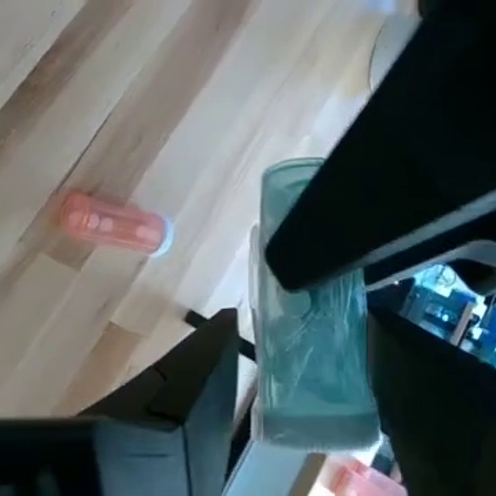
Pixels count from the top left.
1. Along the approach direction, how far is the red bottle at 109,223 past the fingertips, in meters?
approx. 0.148 meters
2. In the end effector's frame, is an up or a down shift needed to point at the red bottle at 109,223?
down
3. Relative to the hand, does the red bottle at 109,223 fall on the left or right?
left
